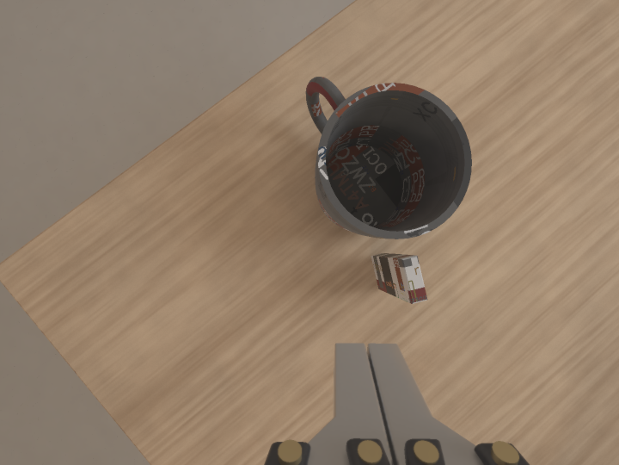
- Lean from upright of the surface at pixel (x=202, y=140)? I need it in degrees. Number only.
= 90
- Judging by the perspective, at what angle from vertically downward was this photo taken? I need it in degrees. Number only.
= 5
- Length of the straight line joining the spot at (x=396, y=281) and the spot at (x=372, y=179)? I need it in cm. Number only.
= 9.6
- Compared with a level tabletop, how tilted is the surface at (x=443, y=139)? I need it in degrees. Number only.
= 87
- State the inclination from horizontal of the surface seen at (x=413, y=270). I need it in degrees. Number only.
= 0
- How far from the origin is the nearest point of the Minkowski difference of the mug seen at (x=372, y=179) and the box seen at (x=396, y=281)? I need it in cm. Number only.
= 1.4
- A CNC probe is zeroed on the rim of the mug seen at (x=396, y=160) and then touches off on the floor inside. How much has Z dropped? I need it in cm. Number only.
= 9.0
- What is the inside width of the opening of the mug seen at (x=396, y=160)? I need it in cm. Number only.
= 8.5
